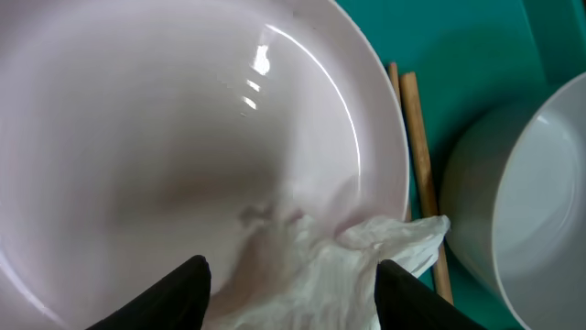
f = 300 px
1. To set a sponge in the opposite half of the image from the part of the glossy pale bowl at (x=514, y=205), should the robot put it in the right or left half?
left
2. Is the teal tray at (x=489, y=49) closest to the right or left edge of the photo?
right
